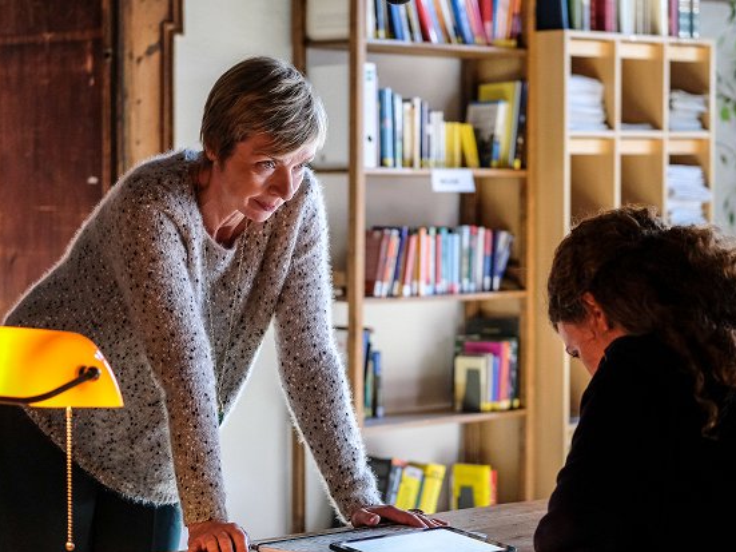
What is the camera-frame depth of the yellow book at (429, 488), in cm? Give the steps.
Edges: (432, 463), (430, 514)
Real size across the line of sight ≈ 17.6 cm
Size in the image = √((432 - 430)² + (514 - 463)²) = 51 px
Focal length ≈ 1350 px
Distance = focal length × real size / size in the image = 1350 × 17.6 / 51 = 465.9 cm
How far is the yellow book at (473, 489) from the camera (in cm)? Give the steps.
Edges: (449, 486), (497, 486)
Real size across the line of sight ≈ 17.0 cm
Size in the image = 497 - 449 = 48 px
Distance = focal length × real size / size in the image = 1350 × 17.0 / 48 = 478.1 cm
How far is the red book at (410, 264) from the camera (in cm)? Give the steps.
Edges: (414, 232), (406, 296)
Real size across the line of sight ≈ 21.5 cm
Size in the image = √((414 - 406)² + (296 - 232)²) = 64 px
Distance = focal length × real size / size in the image = 1350 × 21.5 / 64 = 453.5 cm
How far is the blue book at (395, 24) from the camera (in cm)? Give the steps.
Edges: (394, 4), (398, 40)
Real size across the line of sight ≈ 11.9 cm
Size in the image = √((398 - 394)² + (40 - 4)²) = 36 px
Distance = focal length × real size / size in the image = 1350 × 11.9 / 36 = 446.2 cm
